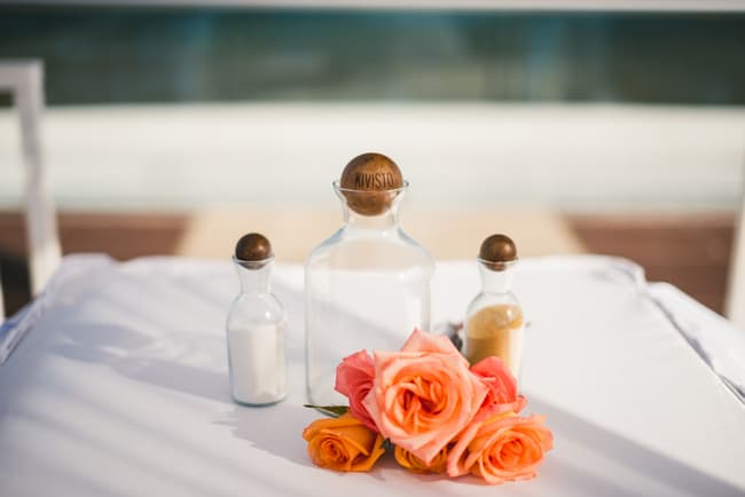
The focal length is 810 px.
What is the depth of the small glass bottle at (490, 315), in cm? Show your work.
Opposite edges: (500, 233), (488, 358)
True span ≈ 12.8 cm
Span in the image = √((500 - 488)² + (358 - 233)²) = 126 px
Distance from the camera = focal length × true span / span in the image = 810 × 12.8 / 126 = 82.3 cm
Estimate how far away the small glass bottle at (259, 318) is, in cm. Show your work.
Opposite edges: (251, 232), (258, 406)
True span ≈ 17.7 cm
Span in the image = √((258 - 251)² + (406 - 232)²) = 174 px
Distance from the camera = focal length × true span / span in the image = 810 × 17.7 / 174 = 82.4 cm
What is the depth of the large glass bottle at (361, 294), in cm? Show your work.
Opposite edges: (336, 181), (336, 405)
True span ≈ 24.6 cm
Span in the image = 405 - 181 = 224 px
Distance from the camera = focal length × true span / span in the image = 810 × 24.6 / 224 = 89.0 cm
